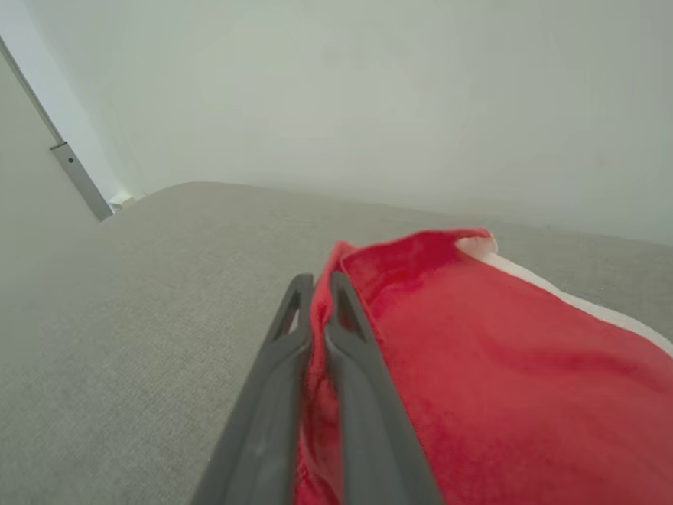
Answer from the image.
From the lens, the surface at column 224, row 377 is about 24.2 centimetres away.
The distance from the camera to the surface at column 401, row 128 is 49.4 centimetres.
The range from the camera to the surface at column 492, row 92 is 41.0 centimetres.
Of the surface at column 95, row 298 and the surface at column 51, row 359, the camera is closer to the surface at column 51, row 359.
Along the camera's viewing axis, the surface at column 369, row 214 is 39.7 centimetres out.
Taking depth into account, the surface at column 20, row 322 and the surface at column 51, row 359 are 13.1 centimetres apart.
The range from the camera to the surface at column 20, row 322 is 40.6 centimetres.
